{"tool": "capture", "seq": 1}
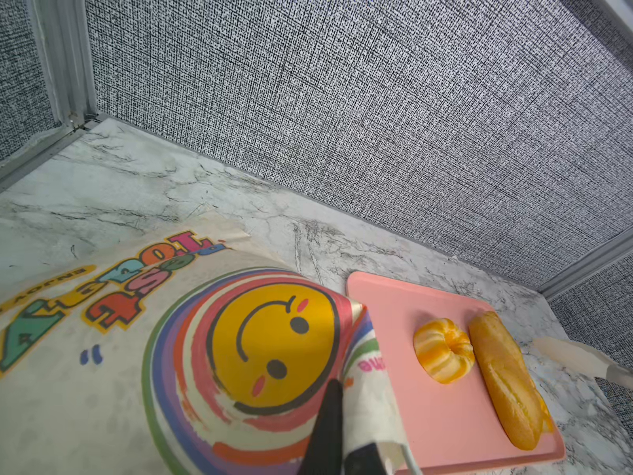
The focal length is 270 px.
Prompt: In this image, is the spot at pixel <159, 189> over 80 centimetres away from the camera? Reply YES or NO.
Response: NO.

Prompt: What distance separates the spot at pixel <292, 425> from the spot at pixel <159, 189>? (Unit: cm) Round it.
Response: Approx. 41 centimetres.

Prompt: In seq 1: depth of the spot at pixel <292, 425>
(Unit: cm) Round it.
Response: Approx. 10 centimetres.

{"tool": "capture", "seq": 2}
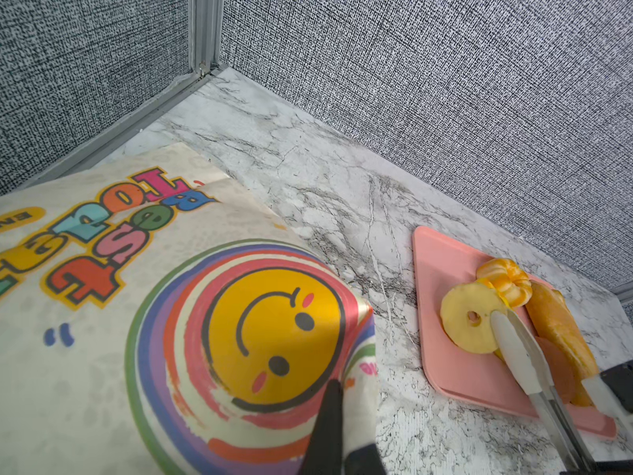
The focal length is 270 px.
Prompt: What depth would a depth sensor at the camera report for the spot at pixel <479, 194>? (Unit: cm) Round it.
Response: Approx. 61 centimetres.

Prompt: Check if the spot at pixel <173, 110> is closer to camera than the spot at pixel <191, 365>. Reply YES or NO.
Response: NO.

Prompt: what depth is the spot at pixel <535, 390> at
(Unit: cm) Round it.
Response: Approx. 28 centimetres.

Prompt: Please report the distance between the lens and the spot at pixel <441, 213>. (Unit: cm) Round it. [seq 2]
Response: Approx. 55 centimetres.

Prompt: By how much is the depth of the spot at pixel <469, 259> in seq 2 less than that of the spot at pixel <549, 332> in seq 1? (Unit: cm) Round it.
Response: 12 centimetres.

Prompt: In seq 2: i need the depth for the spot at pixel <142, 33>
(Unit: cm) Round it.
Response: Approx. 42 centimetres.

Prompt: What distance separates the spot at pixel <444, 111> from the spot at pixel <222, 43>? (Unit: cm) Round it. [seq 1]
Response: Approx. 39 centimetres.

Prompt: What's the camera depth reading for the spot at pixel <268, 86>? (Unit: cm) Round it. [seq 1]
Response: Approx. 47 centimetres.

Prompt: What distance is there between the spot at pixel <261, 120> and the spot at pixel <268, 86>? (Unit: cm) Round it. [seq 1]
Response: Approx. 6 centimetres.

